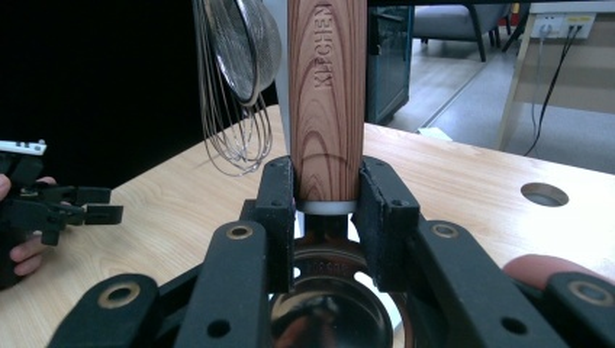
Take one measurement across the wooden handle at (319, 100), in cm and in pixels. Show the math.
Real span ≈ 2.3 cm
Opposite edges: (289, 100), (363, 100)
Span in the image = 363 − 289 = 74 px
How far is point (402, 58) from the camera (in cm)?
191.6
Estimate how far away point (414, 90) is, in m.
2.410
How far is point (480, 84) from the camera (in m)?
2.328
